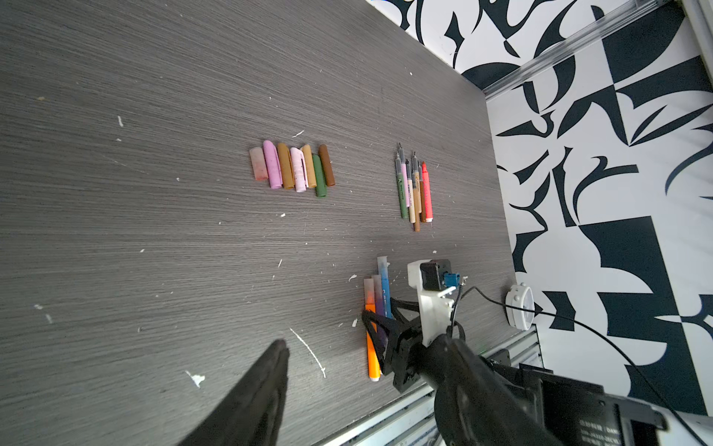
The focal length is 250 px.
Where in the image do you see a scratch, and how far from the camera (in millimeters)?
[308, 351], 317 millimeters

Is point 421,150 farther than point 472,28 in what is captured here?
No

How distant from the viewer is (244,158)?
1.021 feet

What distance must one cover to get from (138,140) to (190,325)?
0.593 feet

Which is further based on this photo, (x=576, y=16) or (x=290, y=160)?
(x=576, y=16)

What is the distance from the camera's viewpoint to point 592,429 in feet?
0.659

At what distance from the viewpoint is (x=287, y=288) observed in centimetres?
31.5

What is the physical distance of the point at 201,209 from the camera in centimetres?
27.3

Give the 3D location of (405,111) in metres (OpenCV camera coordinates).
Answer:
(0.087, -0.206, 0.545)

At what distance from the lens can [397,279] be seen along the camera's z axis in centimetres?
43.7

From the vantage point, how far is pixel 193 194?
271 millimetres

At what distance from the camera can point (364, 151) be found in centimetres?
44.5

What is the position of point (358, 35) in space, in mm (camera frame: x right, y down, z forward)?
(-14, -328, 494)

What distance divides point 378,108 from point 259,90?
0.758 feet

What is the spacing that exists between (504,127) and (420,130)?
1.522ft

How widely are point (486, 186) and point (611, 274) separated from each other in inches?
14.18

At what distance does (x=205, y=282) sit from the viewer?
263mm
